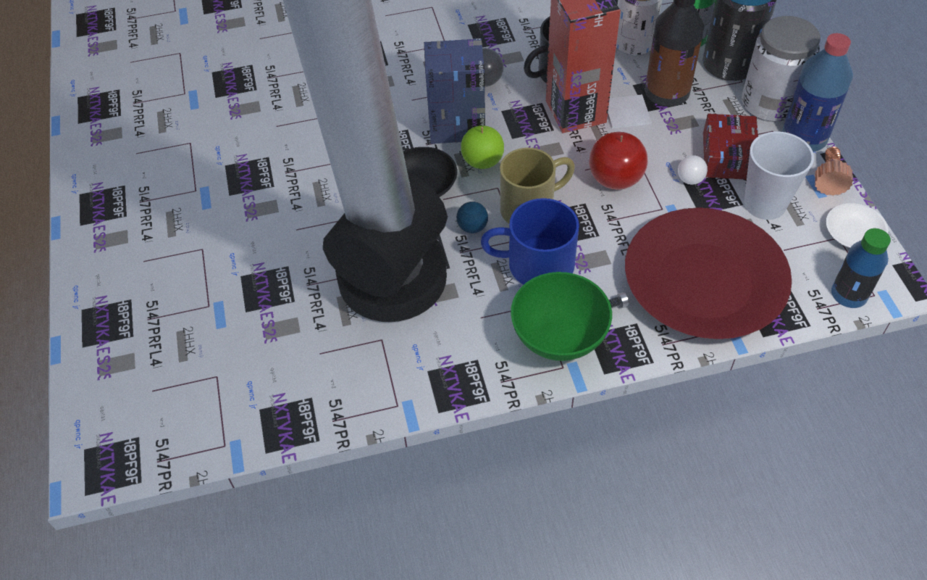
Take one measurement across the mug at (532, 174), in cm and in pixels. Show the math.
True size ≈ 10.0 cm
Edge pixels: (500, 193), (564, 157)
Size in pixels = √((564 − 500)² + (193 − 157)²) = 73 px
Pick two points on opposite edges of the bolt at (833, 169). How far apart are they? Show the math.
True size ≈ 6.9 cm
Edge pixels: (833, 146), (833, 195)
Size in pixels = 195 − 146 = 49 px
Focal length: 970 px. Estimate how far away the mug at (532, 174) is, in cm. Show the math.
Distance = focal length × true size ÷ size in pixels = 970 × 10.0 ÷ 73 = 132.9 cm
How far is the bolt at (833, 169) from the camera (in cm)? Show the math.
Distance = focal length × true size ÷ size in pixels = 970 × 6.9 ÷ 49 = 136.6 cm
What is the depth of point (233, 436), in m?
1.143
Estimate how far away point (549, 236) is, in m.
1.297
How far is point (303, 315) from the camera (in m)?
1.243
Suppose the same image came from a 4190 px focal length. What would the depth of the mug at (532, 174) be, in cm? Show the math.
Distance = focal length × true size ÷ size in pixels = 4190 × 10.0 ÷ 73 = 574.0 cm
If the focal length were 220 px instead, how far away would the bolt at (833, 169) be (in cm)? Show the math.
Distance = focal length × true size ÷ size in pixels = 220 × 6.9 ÷ 49 = 31.0 cm
